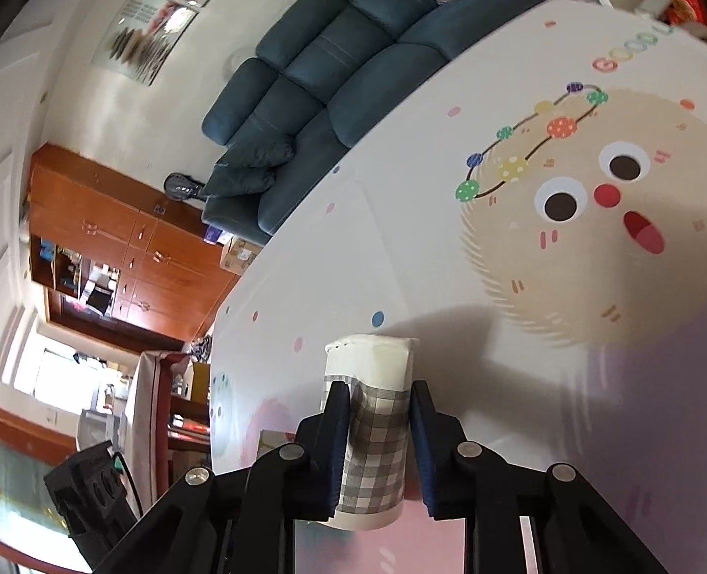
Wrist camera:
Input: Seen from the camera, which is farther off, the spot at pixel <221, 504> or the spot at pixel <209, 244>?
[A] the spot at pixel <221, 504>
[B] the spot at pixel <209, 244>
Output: B
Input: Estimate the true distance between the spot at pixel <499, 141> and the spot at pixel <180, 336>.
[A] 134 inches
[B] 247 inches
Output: A
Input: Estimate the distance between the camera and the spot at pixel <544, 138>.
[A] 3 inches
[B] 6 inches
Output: B
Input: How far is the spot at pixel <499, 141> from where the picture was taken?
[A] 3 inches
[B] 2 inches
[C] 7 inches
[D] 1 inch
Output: C
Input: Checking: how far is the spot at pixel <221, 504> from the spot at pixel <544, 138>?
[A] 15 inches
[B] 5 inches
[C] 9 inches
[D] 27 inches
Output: C
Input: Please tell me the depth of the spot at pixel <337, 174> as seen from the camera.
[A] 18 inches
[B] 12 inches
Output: B
